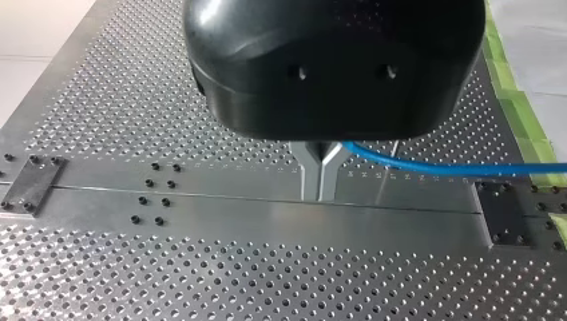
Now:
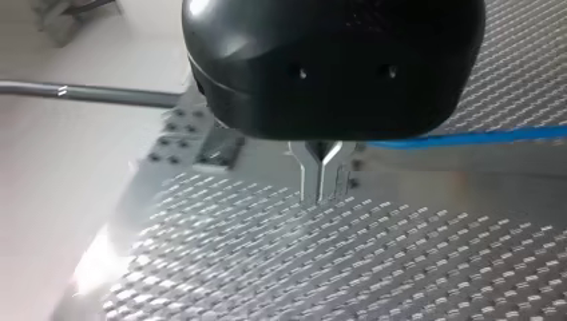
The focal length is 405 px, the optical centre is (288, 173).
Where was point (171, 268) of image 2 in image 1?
out of view
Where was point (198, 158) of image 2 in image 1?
[3, 206]
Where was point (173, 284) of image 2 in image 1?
out of view
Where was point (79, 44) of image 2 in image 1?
out of view
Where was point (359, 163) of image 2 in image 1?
[168, 201]
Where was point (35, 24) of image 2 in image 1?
out of view
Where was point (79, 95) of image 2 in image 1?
out of view
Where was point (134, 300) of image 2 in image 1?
out of view
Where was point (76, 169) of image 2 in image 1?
out of view
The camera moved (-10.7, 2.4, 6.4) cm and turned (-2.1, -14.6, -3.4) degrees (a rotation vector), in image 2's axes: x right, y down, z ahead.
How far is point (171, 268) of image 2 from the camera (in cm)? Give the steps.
Match in image 1: out of view, so can't triangulate
Depth ~ 44.5 cm
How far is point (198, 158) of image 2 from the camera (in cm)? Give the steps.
Match in image 1: (3, 206)
Lens distortion: small
Corrected for the turn = (3, 206) rotated by (2.1, 14.6, 3.4) degrees = (136, 176)
Parallax in x = 136 - 198 = -62 px
Pixels from centre = 136 - 288 = -152 px
Depth = (focal length * move right - pixels from centre * move ahead) / parallax = (405 * (-10.7) - (-152) * 6.4) / (-62) = (-4333.5 - (-972.8)) / (-62) = -3360.7 / (-62) = 54.2 cm
